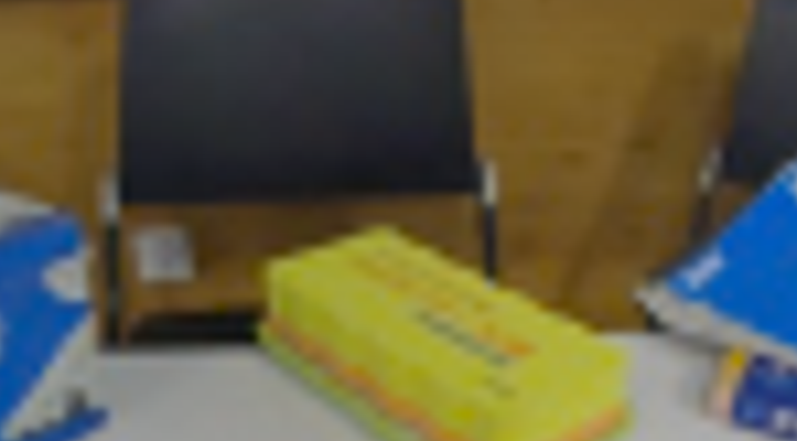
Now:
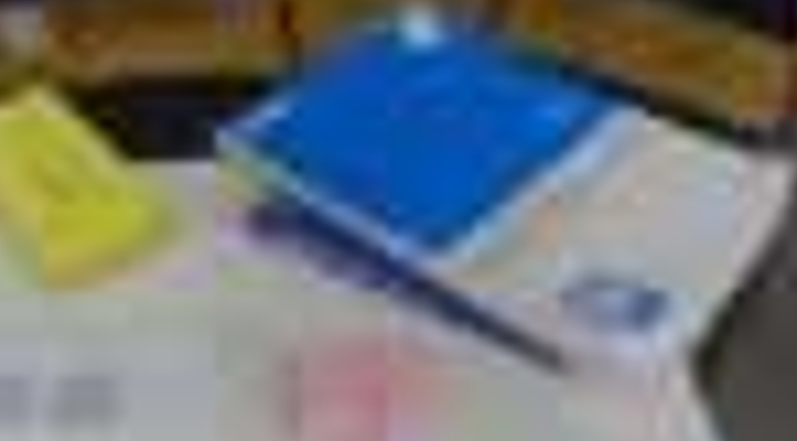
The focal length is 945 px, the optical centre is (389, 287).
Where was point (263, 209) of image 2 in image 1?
[747, 382]
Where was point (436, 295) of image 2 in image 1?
out of view
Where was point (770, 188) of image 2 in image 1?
out of view
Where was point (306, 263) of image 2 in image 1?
out of view
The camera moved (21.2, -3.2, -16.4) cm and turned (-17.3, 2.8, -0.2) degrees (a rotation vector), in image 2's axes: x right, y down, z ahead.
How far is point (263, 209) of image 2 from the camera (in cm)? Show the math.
In image 1: (747, 382)
Lens distortion: too large to triangulate
Estimated depth ≈ 56.0 cm
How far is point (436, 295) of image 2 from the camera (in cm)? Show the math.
In image 1: out of view, so can't triangulate
Estimated depth ≈ 51.9 cm
